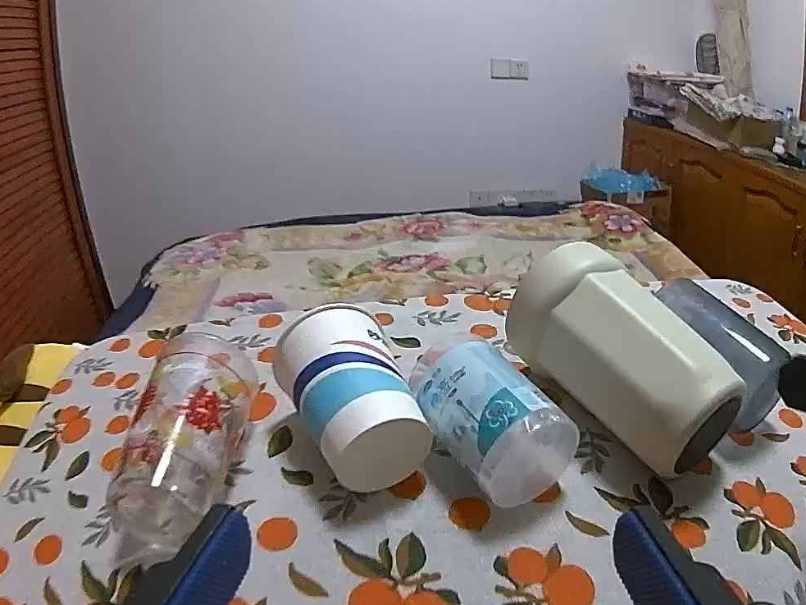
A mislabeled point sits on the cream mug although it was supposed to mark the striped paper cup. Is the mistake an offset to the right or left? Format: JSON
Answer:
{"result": "right"}
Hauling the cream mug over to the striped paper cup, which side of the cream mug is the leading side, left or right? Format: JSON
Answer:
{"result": "left"}
